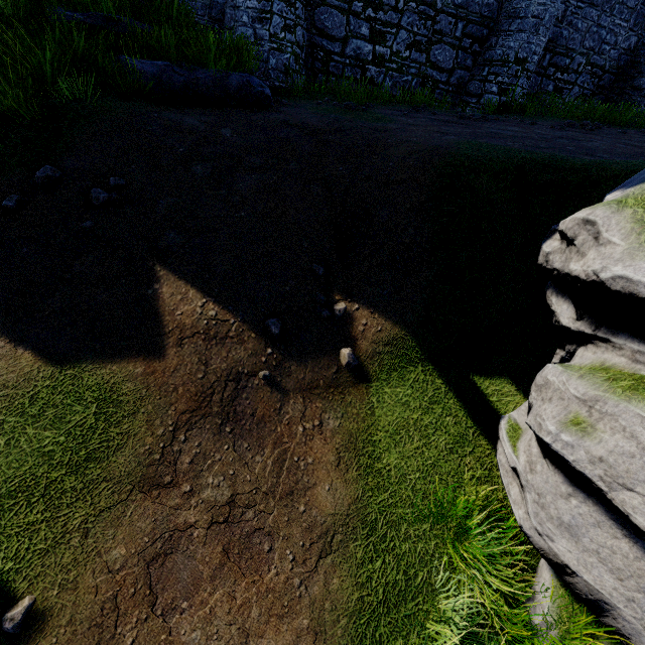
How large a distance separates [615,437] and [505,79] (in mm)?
16351

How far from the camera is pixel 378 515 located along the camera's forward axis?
448cm

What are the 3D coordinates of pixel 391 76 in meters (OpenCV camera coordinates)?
(2.86, -10.22, 13.38)

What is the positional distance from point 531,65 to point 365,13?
285 inches

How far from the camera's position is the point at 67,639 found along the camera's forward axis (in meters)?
3.01

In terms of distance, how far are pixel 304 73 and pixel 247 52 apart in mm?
5883

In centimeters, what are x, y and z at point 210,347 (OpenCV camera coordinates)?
(-167, 37, 479)

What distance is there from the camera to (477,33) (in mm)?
13281

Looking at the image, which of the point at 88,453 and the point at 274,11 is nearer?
the point at 88,453

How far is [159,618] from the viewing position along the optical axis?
327cm

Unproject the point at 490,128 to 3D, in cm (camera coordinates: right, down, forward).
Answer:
(448, -518, 862)

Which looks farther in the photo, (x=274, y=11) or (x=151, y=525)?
(x=274, y=11)

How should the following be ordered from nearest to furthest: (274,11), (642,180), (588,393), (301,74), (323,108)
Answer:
(588,393)
(642,180)
(323,108)
(274,11)
(301,74)

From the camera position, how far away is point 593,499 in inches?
118

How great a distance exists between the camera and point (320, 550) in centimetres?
404

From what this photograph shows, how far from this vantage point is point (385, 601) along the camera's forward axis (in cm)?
396

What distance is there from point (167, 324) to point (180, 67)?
21.3 feet

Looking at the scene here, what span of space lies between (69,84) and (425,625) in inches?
395

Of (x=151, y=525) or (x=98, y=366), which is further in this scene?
(x=98, y=366)

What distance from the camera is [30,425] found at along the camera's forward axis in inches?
149

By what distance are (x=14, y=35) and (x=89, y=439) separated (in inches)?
295

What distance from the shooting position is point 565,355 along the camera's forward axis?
12.8ft

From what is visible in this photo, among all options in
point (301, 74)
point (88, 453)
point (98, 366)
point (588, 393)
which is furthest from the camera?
point (301, 74)
